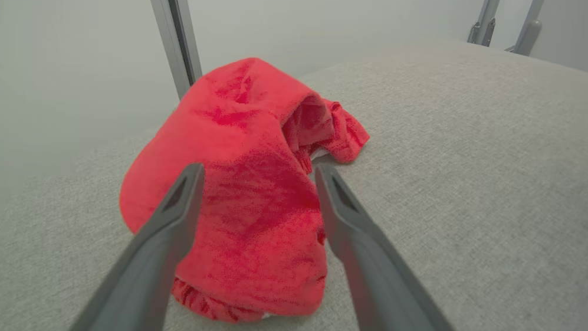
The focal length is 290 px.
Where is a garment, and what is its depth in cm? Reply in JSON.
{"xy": [251, 121], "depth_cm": 12.9}
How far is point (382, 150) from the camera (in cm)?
24.7
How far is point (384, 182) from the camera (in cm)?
21.8
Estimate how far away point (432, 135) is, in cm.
25.8
